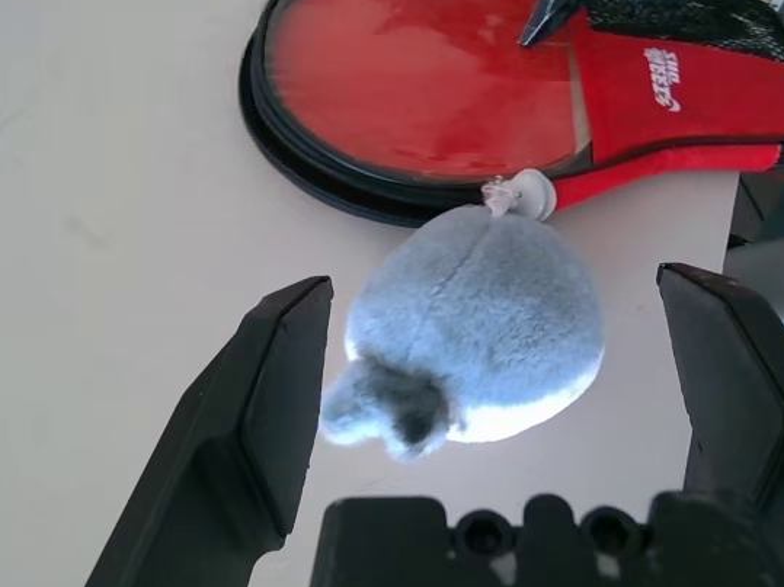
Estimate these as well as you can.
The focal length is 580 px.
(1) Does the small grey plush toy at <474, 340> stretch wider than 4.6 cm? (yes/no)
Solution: Yes
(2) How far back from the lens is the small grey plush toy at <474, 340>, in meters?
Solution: 0.163 m
